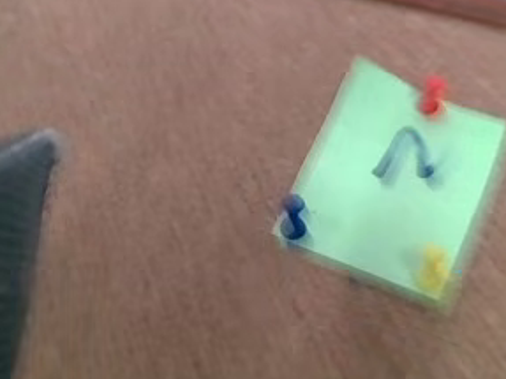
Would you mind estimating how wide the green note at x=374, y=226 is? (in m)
0.054 m
